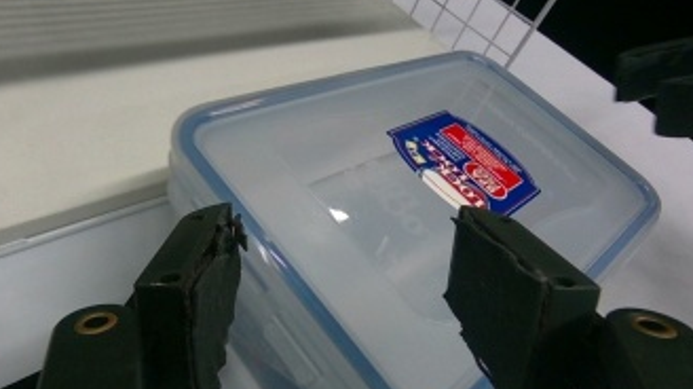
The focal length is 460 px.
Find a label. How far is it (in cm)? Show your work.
Position in the image: (465, 168)
Opposite edges: (419, 120), (510, 212)
Apparent size = √((510 - 419)² + (212 - 120)²) = 129 px
Physical size ≈ 4.9 cm
Depth = focal length · physical size / apparent size = 460 · 4.9 / 129 = 17.5 cm
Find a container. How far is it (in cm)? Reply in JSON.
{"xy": [347, 157], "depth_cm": 15.5}
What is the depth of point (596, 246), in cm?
16.9
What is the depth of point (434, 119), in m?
0.186
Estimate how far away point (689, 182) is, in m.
0.387
